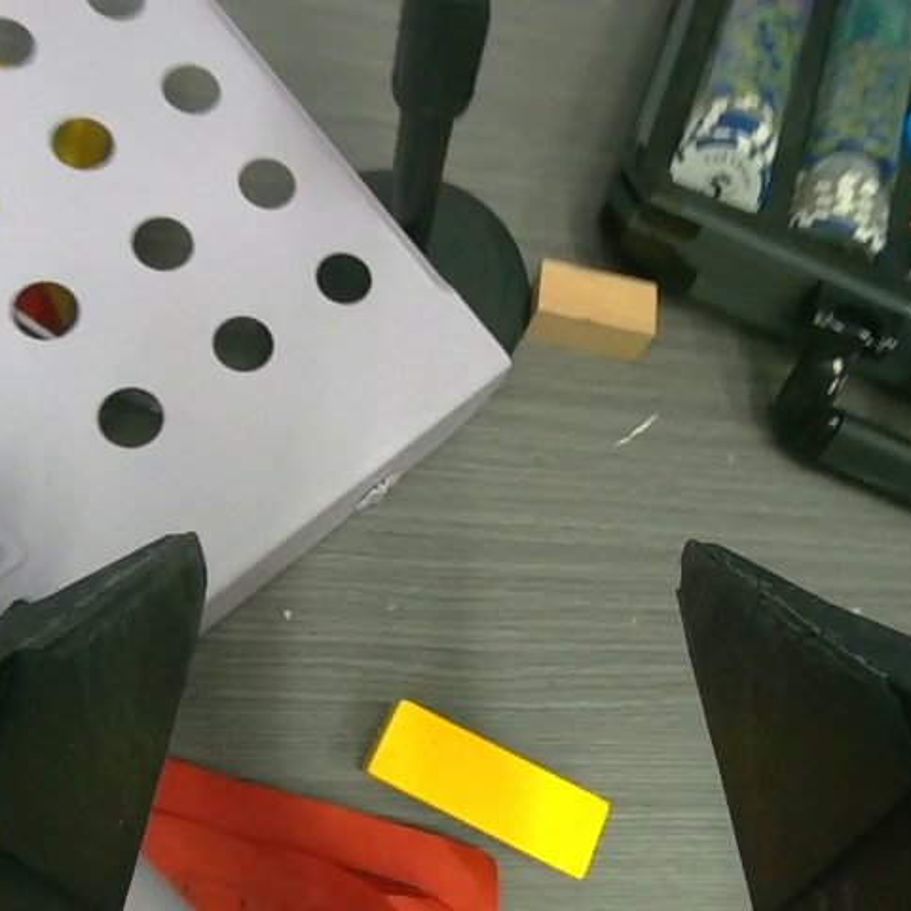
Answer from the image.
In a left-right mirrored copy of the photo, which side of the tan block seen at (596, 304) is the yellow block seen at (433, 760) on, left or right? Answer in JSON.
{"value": "right"}
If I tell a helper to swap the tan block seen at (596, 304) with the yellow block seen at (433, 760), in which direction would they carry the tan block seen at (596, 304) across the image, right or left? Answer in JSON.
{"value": "left"}
